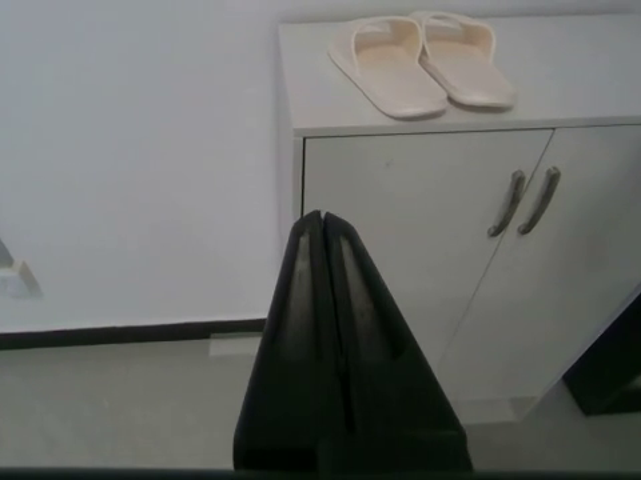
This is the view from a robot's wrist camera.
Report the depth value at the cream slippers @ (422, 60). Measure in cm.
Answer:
~50.6 centimetres
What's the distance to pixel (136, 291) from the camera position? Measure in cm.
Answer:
~96.7 centimetres
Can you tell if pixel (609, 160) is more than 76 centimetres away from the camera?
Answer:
no
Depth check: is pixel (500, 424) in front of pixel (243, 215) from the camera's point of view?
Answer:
no
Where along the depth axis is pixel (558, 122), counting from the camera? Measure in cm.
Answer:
~46.5 centimetres
